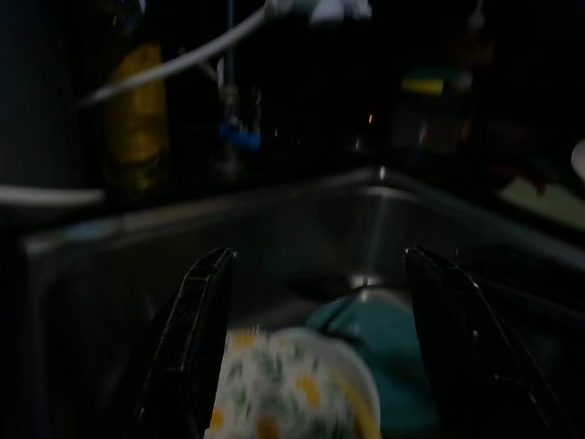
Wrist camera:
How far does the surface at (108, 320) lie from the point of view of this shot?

About 38.6 centimetres.

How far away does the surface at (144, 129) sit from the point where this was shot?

44.2 centimetres.

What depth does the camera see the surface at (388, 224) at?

It's roughly 57.0 centimetres from the lens.

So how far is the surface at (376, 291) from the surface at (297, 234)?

That's roughly 17.0 centimetres.

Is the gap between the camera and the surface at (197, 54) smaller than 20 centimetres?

No

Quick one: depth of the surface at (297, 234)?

Roughly 53.2 centimetres from the viewpoint.

